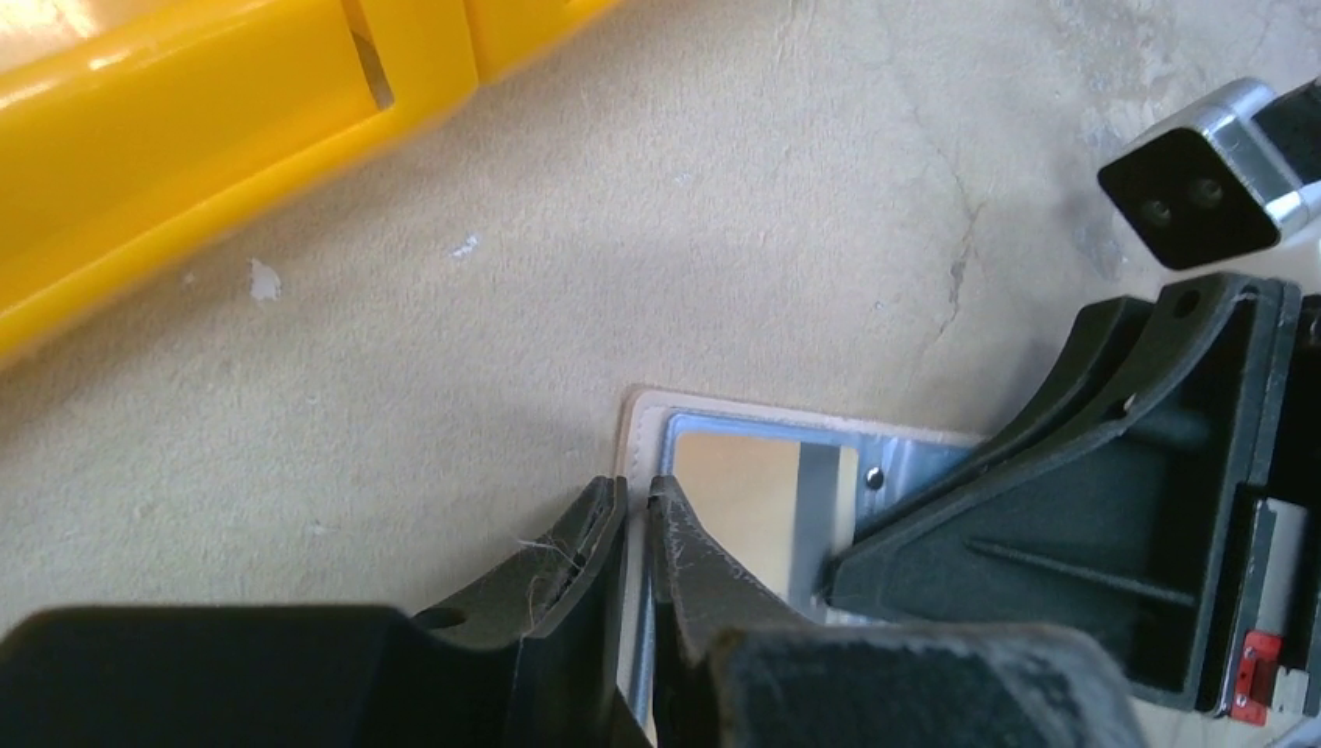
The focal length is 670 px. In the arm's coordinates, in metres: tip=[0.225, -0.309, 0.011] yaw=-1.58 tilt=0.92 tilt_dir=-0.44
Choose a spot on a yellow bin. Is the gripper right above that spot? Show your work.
Yellow bin: at (190, 108)
Spot straight below the gripper: (619, 487)
Offset right in the image ~ -0.077 m
Offset up in the image ~ 0.059 m
Image right, in the arm's axes = (cos(yaw), sin(yaw)) = (cos(-1.58), sin(-1.58)) = (-0.009, -1.000)
Image up, in the arm's axes = (-sin(yaw), cos(yaw)) = (1.000, -0.009)
Move = offset right * image right + offset up * image up = -0.077 * (-0.009, -1.000) + 0.059 * (1.000, -0.009) = (0.060, 0.076) m
Target = tip + move = (0.225, -0.309) + (0.060, 0.076) = (0.285, -0.233) m
Distance to move = sqrt(0.060**2 + 0.076**2) = 0.097 m
Lined up (within 0.02 m)? 0.097 >= 0.02, so no
